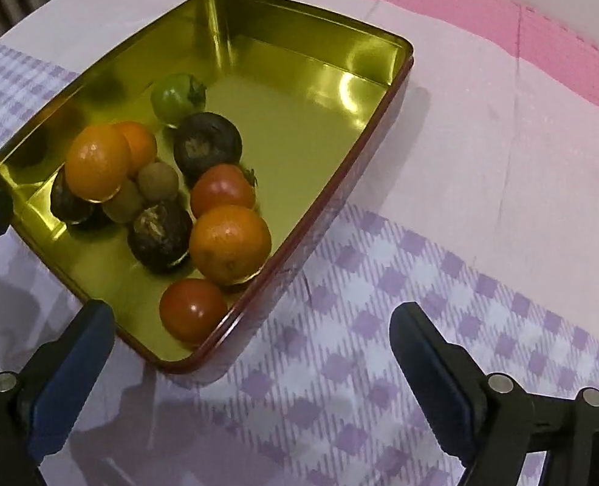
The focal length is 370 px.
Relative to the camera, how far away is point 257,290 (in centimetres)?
13.8

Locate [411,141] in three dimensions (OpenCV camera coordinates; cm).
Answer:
(7.6, -6.5, 23.5)

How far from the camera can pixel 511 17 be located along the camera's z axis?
32.6cm

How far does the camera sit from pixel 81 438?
0.147 m

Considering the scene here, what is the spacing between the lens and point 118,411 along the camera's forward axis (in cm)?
15.5

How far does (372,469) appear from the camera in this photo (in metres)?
0.148

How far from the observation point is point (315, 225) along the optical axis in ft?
0.524

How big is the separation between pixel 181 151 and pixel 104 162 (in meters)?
0.052

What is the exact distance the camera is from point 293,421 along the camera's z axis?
0.157 meters

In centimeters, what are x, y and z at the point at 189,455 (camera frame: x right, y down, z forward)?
(-4.7, 10.1, 14.8)

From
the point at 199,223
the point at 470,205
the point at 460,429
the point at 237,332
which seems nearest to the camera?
the point at 460,429

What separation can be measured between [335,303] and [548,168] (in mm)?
192

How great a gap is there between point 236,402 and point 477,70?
0.310m

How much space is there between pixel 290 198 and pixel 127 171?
0.090m

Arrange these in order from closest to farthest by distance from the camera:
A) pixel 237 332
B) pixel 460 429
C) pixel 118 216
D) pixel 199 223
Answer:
pixel 460 429 < pixel 237 332 < pixel 199 223 < pixel 118 216

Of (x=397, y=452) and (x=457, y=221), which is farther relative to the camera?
(x=457, y=221)

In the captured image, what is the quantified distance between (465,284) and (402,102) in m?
0.138

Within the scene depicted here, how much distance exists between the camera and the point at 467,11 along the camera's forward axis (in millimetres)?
324

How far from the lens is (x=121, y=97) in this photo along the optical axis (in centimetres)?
23.2

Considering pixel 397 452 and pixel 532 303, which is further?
pixel 532 303

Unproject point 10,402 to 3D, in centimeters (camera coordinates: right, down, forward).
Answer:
(-5.8, 3.6, 5.6)

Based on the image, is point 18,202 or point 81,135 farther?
point 18,202

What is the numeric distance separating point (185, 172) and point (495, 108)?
9.33 inches
